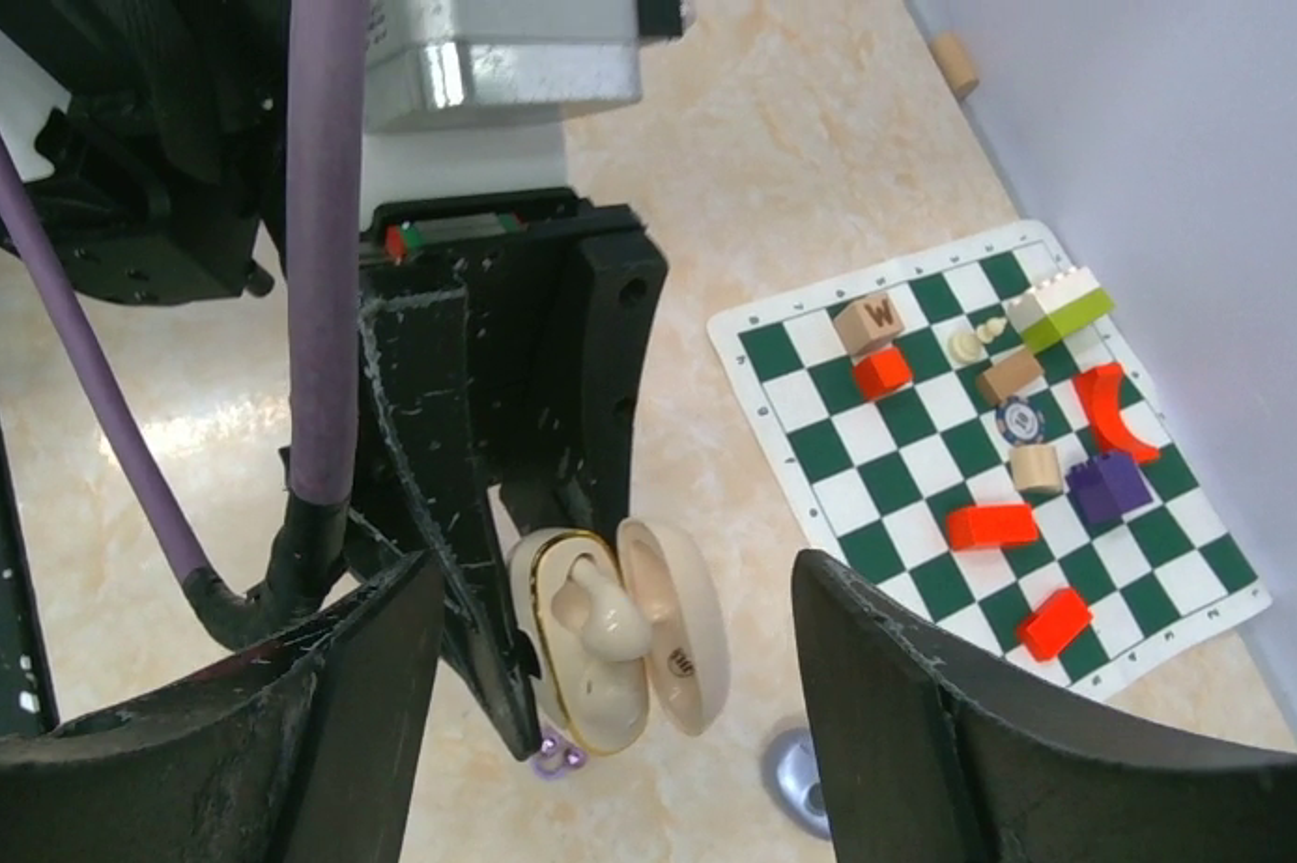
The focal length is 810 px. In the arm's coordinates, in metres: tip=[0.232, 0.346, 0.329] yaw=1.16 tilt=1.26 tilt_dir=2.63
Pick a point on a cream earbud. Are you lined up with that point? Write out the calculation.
Cream earbud: pixel (613, 634)
Spot straight below the gripper: (576, 601)
Error right in the image ≈ 0.008 m
Error up in the image ≈ -0.008 m
Image right, in the arm's axes = (cos(yaw), sin(yaw)) = (cos(1.16), sin(1.16)) = (0.399, 0.917)
Image up, in the arm's axes = (-sin(yaw), cos(yaw)) = (-0.917, 0.399)
Move = error right * image right + error up * image up = 0.008 * (0.399, 0.917) + (-0.008) * (-0.917, 0.399) = (0.011, 0.004) m
New position = tip + move = (0.232, 0.346) + (0.011, 0.004) = (0.243, 0.350) m
Length of the move = sqrt(0.011^2 + 0.004^2) = 0.012 m
Lined up (within 0.02 m)? 0.012 < 0.02, so yes
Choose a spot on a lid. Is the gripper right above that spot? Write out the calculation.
Lid: pixel (669, 583)
Spot straight below the gripper: (576, 601)
Error right in the image ≈ 0.020 m
Error up in the image ≈ 0.004 m
Image right, in the arm's axes = (cos(yaw), sin(yaw)) = (cos(1.16), sin(1.16)) = (0.399, 0.917)
Image up, in the arm's axes = (-sin(yaw), cos(yaw)) = (-0.917, 0.399)
Move = error right * image right + error up * image up = 0.020 * (0.399, 0.917) + 0.004 * (-0.917, 0.399) = (0.004, 0.020) m
New position = tip + move = (0.232, 0.346) + (0.004, 0.020) = (0.236, 0.366) m
Length of the move = sqrt(0.004^2 + 0.020^2) = 0.02040 m
Lined up (within 0.02 m)? 0.02040 >= 0.02, so no
